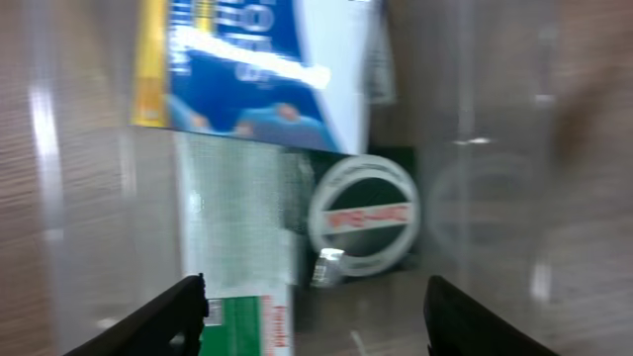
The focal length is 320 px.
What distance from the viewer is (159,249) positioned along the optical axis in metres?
0.18

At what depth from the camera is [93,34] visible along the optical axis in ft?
0.56

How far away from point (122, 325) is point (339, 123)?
0.264ft

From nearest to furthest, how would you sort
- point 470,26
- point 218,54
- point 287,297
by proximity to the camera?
point 218,54 < point 287,297 < point 470,26

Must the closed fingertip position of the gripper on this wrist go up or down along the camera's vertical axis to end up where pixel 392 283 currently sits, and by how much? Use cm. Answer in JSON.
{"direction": "down", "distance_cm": 2.8}

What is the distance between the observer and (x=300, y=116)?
10.9 centimetres

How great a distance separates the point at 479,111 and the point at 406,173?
55 millimetres

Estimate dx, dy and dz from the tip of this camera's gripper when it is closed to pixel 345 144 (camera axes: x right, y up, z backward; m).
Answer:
(0.010, 0.045, -0.013)

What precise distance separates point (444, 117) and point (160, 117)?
14.7cm

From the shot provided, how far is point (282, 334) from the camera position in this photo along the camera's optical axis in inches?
6.17

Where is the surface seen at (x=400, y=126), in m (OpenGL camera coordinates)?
(0.047, 0.030, -0.183)

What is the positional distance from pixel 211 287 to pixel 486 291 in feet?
0.52

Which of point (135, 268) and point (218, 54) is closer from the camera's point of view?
point (218, 54)

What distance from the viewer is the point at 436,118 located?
18.3cm

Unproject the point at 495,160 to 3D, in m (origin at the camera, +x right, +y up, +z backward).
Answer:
(0.104, 0.011, -0.187)

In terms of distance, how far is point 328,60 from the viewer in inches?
4.16

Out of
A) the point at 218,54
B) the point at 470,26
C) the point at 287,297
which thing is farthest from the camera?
the point at 470,26

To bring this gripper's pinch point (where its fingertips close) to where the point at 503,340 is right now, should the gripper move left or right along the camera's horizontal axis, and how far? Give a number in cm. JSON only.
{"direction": "right", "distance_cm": 3.6}

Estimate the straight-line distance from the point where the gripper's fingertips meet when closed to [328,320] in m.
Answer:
0.11

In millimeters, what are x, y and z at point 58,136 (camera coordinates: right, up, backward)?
(-143, 23, -175)

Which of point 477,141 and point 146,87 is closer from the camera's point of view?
point 146,87

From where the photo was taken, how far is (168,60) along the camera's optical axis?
0.11m

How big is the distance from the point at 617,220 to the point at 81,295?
32.0 centimetres

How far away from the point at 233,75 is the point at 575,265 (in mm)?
222

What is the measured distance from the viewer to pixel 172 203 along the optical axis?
0.18 metres

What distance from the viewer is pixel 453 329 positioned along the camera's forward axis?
0.08 metres
